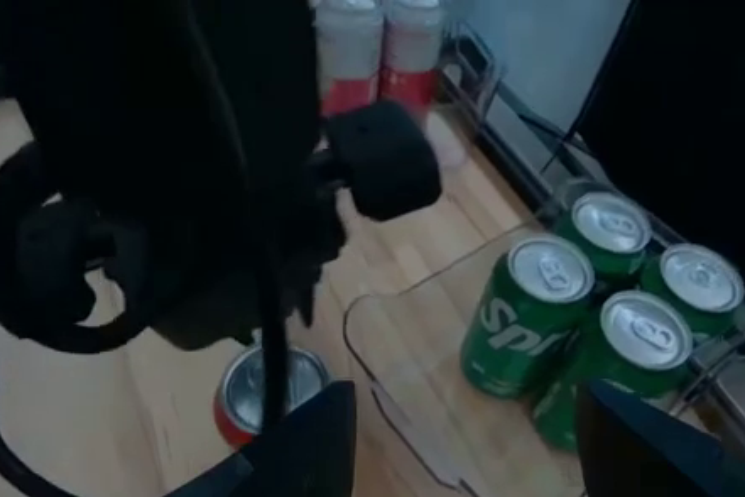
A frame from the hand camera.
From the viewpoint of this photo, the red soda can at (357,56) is 52.3 centimetres away.
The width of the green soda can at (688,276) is 6.0 centimetres.
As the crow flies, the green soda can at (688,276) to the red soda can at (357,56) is 35.9 centimetres.
